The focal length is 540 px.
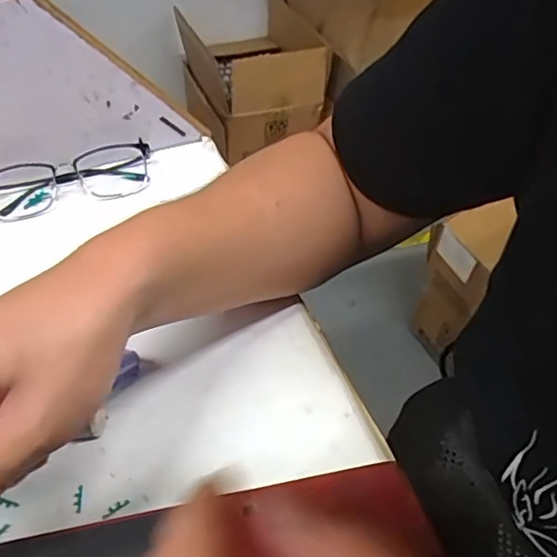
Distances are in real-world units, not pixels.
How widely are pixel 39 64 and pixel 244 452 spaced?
320 mm

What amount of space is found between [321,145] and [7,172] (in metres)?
0.248

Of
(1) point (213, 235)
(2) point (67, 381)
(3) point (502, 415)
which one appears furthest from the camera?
(3) point (502, 415)

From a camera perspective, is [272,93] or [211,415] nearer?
[211,415]

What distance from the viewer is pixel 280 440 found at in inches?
11.50

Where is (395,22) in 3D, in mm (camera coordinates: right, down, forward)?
(255, -583, 1488)

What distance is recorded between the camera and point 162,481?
0.267 meters

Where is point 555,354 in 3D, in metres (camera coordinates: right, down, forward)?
(0.182, 0.055, 0.401)

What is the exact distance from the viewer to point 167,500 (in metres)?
0.260

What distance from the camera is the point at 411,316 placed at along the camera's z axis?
1425 mm

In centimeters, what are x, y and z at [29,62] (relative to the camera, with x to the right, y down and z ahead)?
(-18.3, -15.6, 40.6)

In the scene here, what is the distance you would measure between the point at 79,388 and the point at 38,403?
0.054 ft

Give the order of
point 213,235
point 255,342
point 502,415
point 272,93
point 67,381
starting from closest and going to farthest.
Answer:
point 67,381, point 213,235, point 255,342, point 502,415, point 272,93

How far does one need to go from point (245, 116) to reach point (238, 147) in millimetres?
81

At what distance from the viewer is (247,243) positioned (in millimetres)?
304

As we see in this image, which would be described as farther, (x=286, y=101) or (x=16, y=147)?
(x=286, y=101)

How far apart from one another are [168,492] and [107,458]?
1.60 inches

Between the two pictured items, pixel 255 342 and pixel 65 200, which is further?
pixel 65 200

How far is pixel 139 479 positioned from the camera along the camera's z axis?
26.7cm

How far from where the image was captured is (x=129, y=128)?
0.473 metres

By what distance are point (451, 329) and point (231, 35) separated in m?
1.294

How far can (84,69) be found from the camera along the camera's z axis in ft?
1.395

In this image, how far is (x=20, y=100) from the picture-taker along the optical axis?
1.385ft
